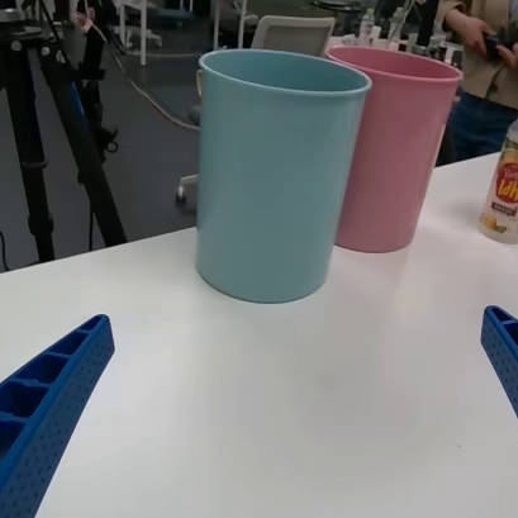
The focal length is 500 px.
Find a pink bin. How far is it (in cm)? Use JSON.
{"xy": [405, 113], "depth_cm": 49.2}
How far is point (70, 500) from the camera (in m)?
0.28
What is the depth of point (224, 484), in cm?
29.9
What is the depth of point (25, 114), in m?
0.65
